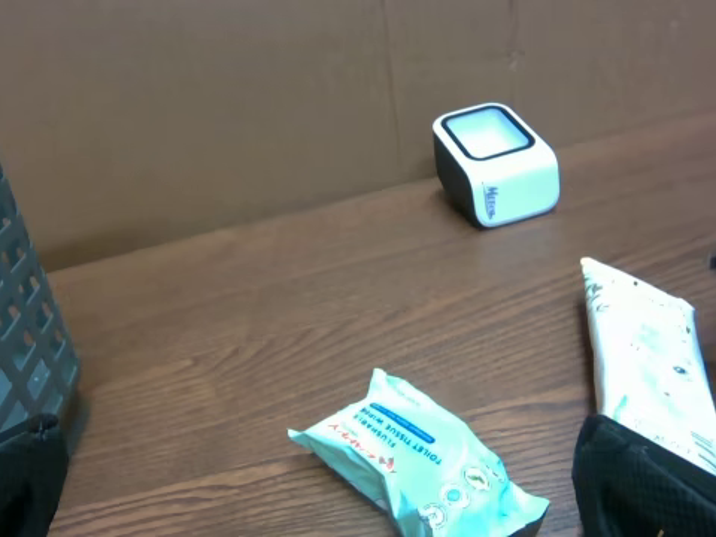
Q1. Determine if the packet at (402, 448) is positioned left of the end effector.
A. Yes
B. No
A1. B.

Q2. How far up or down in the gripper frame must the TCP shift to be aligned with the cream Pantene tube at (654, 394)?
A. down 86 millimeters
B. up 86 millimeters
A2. A.

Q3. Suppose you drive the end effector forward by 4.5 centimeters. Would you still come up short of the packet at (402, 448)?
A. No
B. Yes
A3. B.

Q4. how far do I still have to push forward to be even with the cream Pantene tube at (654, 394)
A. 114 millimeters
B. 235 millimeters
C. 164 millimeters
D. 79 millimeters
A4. A.

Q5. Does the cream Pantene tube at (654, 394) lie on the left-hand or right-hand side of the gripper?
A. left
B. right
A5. B.

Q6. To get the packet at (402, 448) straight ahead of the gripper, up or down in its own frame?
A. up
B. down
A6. B.

